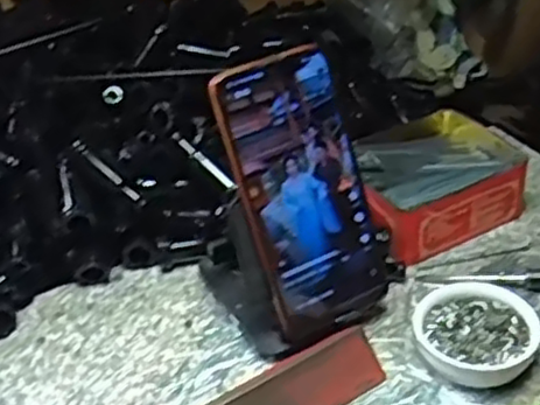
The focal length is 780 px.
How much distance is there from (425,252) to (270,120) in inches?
6.62

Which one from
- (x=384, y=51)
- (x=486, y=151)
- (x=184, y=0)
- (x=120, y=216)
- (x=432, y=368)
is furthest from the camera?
(x=384, y=51)

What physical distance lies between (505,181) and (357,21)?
0.31 metres

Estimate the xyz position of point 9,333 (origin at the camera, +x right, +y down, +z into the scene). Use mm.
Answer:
(-173, 87, 524)

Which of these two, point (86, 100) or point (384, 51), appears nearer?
point (86, 100)

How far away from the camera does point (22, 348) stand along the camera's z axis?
52.0 centimetres

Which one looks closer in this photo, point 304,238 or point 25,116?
point 304,238

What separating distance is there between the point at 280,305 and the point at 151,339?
100mm

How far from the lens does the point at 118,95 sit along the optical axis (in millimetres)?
607

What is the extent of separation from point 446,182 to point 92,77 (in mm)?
283

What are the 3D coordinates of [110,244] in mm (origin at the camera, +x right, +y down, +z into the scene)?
(-114, 30, 560)

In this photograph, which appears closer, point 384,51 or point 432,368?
point 432,368

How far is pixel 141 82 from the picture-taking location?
0.60m

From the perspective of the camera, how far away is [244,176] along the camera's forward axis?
0.46m

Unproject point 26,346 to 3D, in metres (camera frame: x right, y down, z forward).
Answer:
(-0.161, 0.095, 0.522)

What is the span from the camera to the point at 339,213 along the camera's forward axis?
484 mm

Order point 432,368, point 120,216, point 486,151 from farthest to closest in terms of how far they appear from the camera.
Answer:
point 486,151 > point 120,216 > point 432,368

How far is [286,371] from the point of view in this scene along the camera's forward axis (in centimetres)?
46.5

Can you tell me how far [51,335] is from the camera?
0.53 m

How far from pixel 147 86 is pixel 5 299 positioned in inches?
7.46

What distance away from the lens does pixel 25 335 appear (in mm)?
531

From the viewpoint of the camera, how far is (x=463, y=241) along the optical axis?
578 mm
